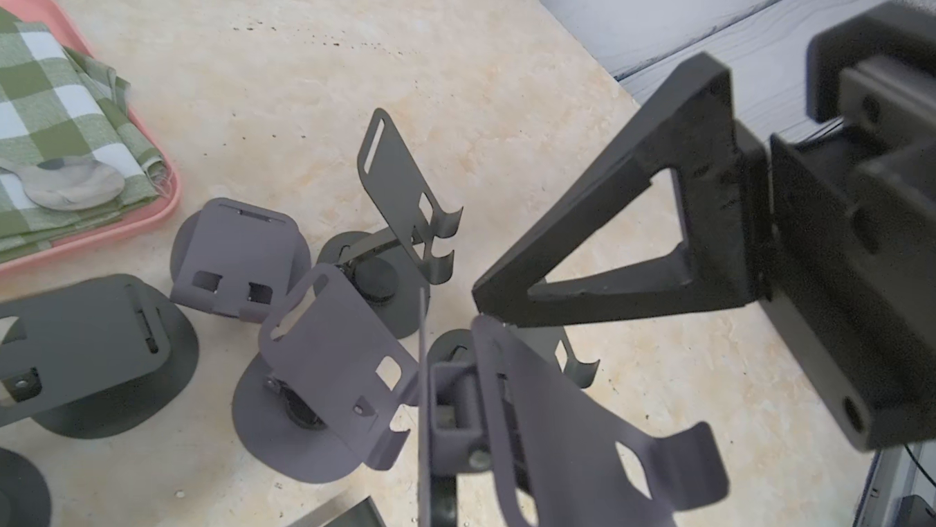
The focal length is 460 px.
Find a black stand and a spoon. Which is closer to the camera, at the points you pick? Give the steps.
Black stand: pixel (87, 367), depth ≈ 21.6 cm
Spoon: pixel (73, 182), depth ≈ 25.7 cm
Depths: 21.6 < 25.7
Closer: black stand
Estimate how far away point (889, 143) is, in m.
0.084
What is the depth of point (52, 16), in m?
0.324
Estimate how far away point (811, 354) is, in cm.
10.7
